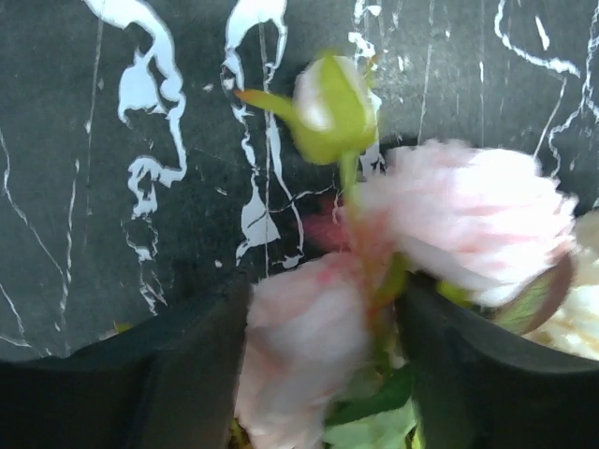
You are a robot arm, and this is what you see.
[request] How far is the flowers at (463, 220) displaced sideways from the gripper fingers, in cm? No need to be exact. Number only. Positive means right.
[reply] +4
